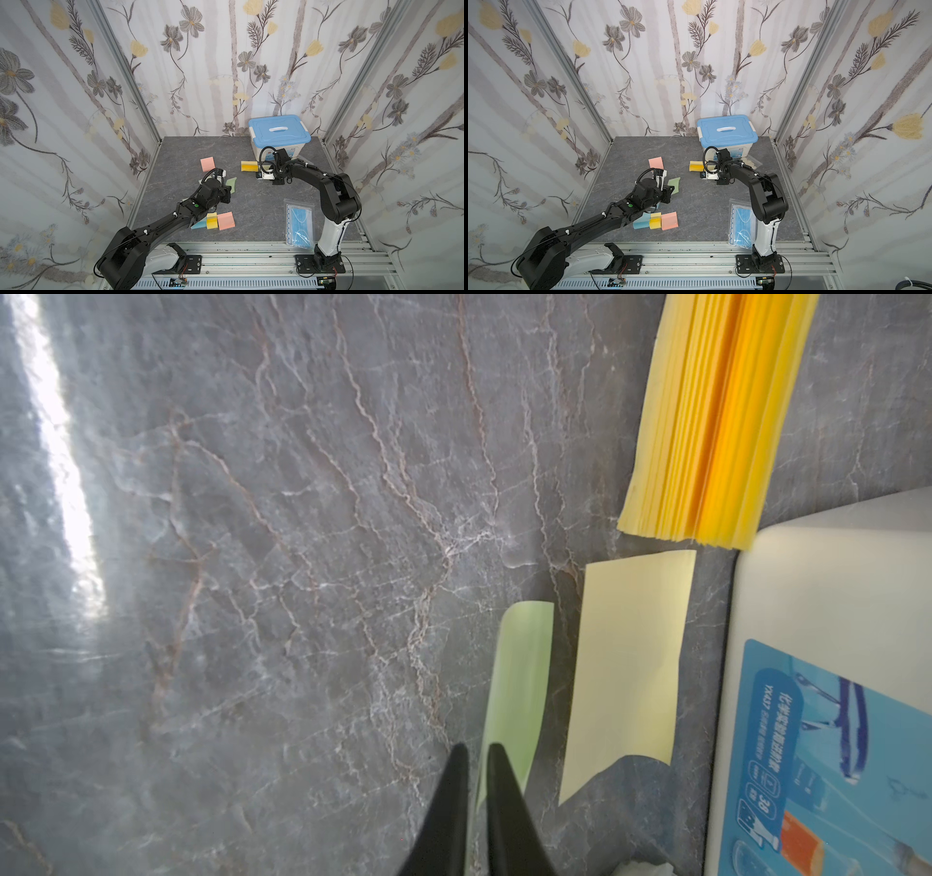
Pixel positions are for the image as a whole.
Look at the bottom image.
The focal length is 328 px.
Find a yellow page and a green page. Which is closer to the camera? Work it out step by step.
Yellow page: at (629, 657), depth ≈ 15.8 cm
Green page: at (519, 676), depth ≈ 13.5 cm
Compare the depths: 13.5 < 15.8
Closer to the camera: green page
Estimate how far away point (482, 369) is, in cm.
11.2
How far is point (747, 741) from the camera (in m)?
0.163
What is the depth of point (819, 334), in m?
0.165
